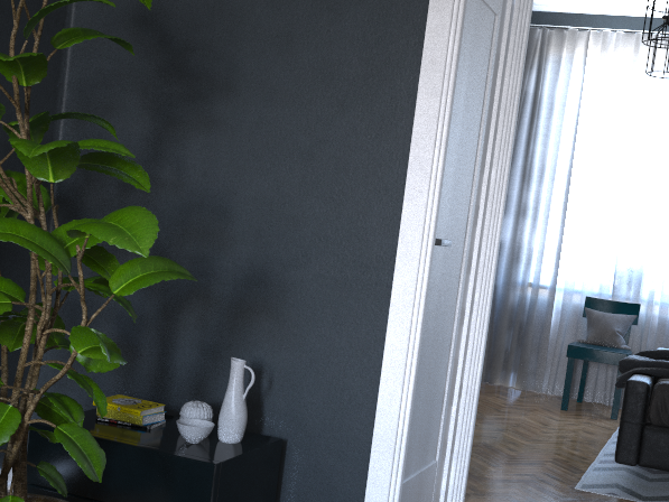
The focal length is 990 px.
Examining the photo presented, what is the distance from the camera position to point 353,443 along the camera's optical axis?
3262mm

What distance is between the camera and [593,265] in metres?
7.39

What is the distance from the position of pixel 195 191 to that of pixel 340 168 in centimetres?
54

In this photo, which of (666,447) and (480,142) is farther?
(666,447)

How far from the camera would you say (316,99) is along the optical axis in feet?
10.9

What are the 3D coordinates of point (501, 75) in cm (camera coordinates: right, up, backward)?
(66, 69, -396)

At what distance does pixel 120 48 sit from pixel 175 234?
70 cm

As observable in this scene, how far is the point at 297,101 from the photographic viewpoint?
11.0 feet

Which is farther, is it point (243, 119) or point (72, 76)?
point (72, 76)

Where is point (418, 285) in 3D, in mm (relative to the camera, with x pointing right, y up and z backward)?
(269, -109, -3165)

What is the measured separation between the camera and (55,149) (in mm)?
2339

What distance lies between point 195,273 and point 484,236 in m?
1.23

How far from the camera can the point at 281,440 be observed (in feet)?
10.7

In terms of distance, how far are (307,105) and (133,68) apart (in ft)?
2.26

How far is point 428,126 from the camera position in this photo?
315 cm

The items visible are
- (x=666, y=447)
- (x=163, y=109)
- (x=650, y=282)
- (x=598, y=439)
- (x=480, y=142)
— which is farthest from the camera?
(x=650, y=282)

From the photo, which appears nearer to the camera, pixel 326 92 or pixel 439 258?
pixel 326 92

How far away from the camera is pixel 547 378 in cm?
754

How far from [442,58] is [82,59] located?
1364mm

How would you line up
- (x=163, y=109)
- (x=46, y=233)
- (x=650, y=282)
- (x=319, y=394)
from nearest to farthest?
(x=46, y=233) < (x=319, y=394) < (x=163, y=109) < (x=650, y=282)

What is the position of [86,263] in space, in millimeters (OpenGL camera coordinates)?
(-638, -35, -2605)

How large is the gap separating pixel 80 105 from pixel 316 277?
1.11 m

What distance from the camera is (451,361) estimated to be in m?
3.90
